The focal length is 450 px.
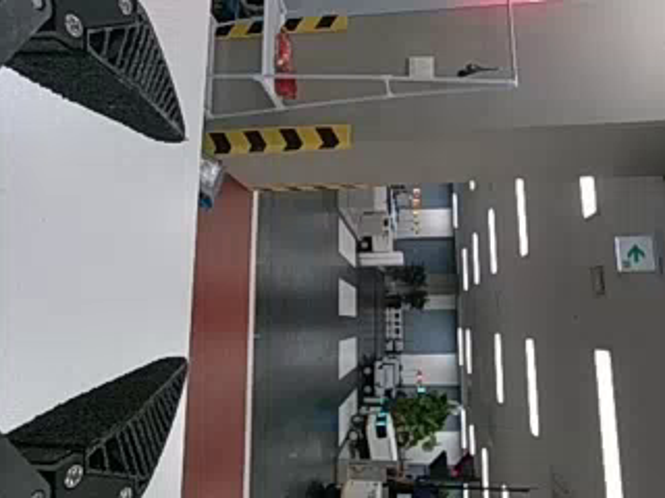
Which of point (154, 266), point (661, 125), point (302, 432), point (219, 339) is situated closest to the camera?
point (154, 266)

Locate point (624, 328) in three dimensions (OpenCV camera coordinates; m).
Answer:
(2.247, 0.617, 3.313)

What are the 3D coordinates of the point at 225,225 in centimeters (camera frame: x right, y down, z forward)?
(-65.1, -14.7, 281.6)

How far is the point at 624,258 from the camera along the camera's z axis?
9.097 feet

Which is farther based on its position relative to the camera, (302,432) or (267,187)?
(302,432)

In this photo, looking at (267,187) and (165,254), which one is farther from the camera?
(267,187)

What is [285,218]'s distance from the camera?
412.8 cm

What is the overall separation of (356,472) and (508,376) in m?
3.130

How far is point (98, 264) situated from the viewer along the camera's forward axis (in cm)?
43.8

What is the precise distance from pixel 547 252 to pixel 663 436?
2.795 m

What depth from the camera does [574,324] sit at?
4366mm

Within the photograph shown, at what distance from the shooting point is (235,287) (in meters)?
2.965

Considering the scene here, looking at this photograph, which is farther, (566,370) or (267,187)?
(566,370)

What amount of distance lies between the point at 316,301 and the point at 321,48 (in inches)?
132.07

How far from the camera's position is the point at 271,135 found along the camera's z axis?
2335 mm

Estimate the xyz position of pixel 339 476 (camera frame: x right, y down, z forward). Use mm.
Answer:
(108, 3145, 6225)

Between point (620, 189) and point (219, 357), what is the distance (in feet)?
10.253

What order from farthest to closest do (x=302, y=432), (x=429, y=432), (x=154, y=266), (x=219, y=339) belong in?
1. (x=429, y=432)
2. (x=302, y=432)
3. (x=219, y=339)
4. (x=154, y=266)

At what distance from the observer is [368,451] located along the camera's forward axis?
276.01 inches

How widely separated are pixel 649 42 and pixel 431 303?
9.961 meters

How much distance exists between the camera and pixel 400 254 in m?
9.516

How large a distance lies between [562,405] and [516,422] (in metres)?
2.483

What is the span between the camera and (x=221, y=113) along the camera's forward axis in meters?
2.371
